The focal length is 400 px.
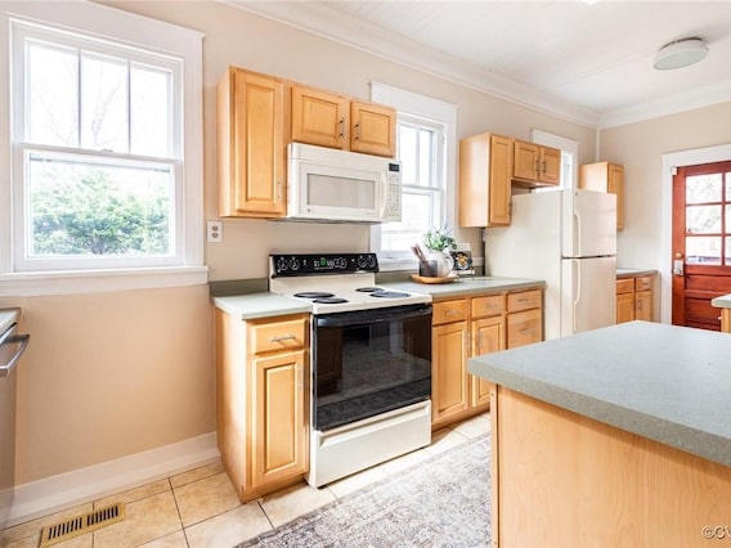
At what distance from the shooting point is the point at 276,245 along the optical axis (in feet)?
8.12

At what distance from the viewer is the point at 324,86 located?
2.65m

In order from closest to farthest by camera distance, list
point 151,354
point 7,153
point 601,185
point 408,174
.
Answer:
1. point 7,153
2. point 151,354
3. point 408,174
4. point 601,185

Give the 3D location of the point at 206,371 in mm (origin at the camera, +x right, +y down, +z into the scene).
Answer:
(-895, 547, 2281)

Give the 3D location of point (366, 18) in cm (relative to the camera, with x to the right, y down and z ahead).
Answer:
(0, -166, 262)

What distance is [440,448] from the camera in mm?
2370

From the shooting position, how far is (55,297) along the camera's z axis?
189cm

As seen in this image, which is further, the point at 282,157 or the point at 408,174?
the point at 408,174

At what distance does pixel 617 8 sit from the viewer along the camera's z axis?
2.52 metres

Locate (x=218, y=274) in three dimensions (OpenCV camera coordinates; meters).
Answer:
(-0.83, 0.00, 2.29)

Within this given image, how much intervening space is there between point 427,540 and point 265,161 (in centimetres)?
191

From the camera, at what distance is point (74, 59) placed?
1.94 metres

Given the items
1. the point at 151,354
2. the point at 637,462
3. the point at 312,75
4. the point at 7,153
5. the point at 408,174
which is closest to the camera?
the point at 637,462

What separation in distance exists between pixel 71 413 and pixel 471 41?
337cm

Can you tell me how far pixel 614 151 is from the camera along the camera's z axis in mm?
4600

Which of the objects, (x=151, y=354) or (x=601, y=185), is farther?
(x=601, y=185)

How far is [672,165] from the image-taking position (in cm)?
415

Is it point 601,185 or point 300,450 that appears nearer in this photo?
point 300,450

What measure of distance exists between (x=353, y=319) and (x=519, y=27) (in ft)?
7.64

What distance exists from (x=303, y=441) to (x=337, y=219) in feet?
3.97

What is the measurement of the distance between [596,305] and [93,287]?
3446 millimetres

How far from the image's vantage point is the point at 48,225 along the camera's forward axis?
1.91 metres

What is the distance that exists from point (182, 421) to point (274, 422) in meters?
0.69
